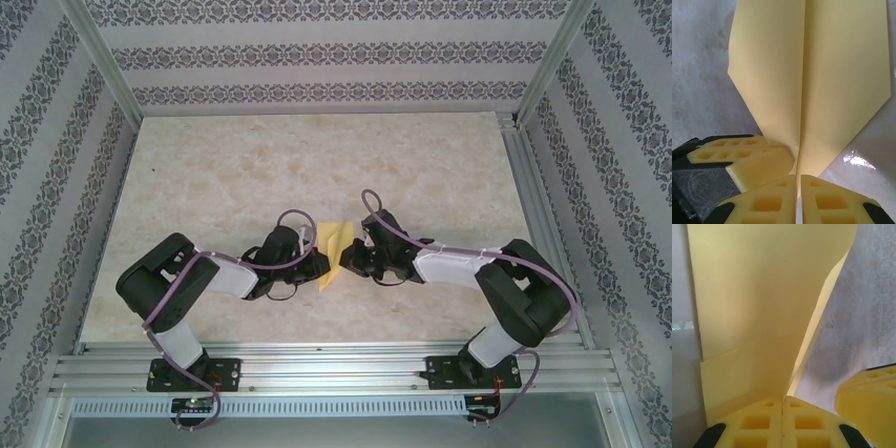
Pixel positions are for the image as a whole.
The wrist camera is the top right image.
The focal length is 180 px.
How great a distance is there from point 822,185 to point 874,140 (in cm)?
3.7

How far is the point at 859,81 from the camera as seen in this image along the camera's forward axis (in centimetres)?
8.9

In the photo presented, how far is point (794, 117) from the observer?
128 millimetres

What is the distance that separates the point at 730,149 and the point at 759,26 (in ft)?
0.281

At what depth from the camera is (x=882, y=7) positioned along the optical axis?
0.075 m

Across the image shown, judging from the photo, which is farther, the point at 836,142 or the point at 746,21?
the point at 746,21

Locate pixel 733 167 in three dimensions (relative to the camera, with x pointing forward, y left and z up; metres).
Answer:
(0.103, 0.027, -0.030)

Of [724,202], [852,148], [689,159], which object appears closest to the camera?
[724,202]

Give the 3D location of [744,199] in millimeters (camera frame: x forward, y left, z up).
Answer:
(67, 14, -32)

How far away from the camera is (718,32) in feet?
0.584

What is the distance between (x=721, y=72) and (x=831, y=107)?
132mm

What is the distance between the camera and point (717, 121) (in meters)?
0.228

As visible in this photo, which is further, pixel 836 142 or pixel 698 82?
pixel 698 82

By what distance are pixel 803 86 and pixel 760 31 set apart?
4.8cm

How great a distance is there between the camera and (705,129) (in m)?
0.262

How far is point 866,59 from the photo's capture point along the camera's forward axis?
84 millimetres

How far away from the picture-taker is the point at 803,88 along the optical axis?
116 mm
